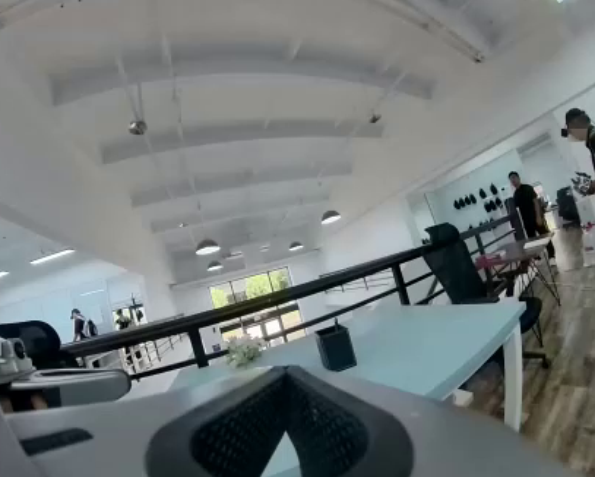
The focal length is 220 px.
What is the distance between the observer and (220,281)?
605.6 cm

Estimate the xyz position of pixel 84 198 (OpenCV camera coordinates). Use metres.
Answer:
(-3.252, -0.681, 2.541)

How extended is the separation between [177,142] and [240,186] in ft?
6.602

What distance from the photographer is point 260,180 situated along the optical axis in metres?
5.391

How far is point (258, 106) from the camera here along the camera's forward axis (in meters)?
3.362

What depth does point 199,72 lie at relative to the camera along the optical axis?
2.242 meters

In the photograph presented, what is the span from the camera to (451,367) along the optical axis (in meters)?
0.426

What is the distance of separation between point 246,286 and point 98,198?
14.072ft

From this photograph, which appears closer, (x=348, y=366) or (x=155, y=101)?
(x=348, y=366)

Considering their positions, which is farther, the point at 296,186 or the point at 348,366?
the point at 296,186

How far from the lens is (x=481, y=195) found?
14.966 ft

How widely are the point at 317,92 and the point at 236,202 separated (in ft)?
12.022

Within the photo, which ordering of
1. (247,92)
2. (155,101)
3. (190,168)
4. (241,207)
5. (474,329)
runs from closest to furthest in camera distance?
(474,329)
(155,101)
(247,92)
(190,168)
(241,207)

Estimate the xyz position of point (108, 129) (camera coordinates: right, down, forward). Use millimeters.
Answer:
(-2746, -1670, 2473)

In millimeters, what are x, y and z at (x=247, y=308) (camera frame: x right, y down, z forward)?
(-276, 386, 1170)

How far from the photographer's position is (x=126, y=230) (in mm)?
3932

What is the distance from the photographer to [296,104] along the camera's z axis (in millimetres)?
3578

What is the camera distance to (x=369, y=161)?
5873 millimetres

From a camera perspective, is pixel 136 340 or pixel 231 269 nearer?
pixel 136 340

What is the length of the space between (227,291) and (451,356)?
6.148 m

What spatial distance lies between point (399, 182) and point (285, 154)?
284.0 cm

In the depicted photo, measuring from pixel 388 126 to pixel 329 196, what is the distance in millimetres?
3035

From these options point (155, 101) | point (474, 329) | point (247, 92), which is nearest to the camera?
point (474, 329)
